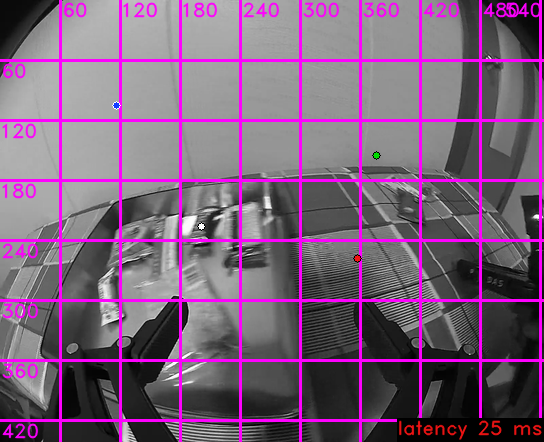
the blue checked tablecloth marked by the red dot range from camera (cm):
23.5
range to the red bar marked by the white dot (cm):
26.4
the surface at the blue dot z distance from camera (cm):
27.0
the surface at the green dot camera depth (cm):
44.7
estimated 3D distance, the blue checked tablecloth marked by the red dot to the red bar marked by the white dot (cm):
20.2
